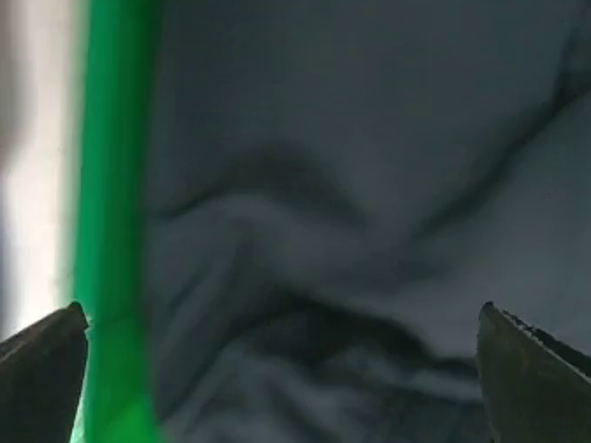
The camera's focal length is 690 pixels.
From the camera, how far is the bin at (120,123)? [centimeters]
25.6 cm
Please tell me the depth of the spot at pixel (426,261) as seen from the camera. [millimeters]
246 mm
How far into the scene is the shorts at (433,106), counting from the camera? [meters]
0.249 m
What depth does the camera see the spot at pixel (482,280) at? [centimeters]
23.9 cm
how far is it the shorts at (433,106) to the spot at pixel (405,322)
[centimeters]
7.9 cm
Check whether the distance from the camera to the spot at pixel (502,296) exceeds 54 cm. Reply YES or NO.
NO
